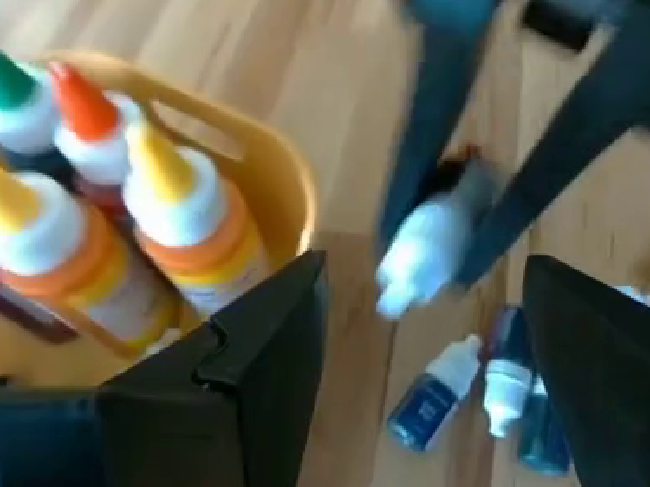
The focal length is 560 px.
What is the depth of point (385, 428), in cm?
21.8
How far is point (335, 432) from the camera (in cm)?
21.8
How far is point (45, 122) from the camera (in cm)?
18.4
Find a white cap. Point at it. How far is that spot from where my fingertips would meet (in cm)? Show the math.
Where the fingertips would meet: at (437, 282), depth ~ 11.0 cm
White cap: at (456, 364), depth ~ 21.6 cm
Ahead = object depth - fingertip depth = 21.6 - 11.0 = 10.6 cm
Right of the fingertips ~ 1.7 cm
Down from the fingertips ~ 5.0 cm
Straight-line distance = sqrt(ahead**2 + right**2 + down**2) = sqrt(10.6**2 + 1.7**2 + 5.0**2) = 11.8 cm
